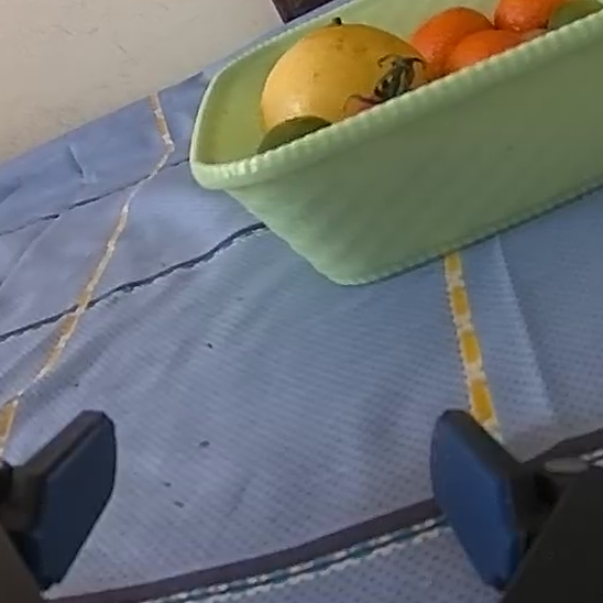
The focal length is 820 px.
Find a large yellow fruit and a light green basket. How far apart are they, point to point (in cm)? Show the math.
Large yellow fruit: at (332, 72), depth ≈ 26.3 cm
Light green basket: at (590, 101), depth ≈ 21.1 cm
Difference in the image plane ≈ 6.9 cm
Depth difference = 26.3 − 21.1 = 5.2 cm
Distance = √(difference in the image plane² + depth difference²) = √(6.9² + 5.2²) = 8.6 cm
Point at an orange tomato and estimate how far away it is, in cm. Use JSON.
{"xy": [528, 7], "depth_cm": 31.4}
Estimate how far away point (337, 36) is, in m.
0.271
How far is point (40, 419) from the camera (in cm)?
26.6
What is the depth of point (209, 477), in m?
0.202
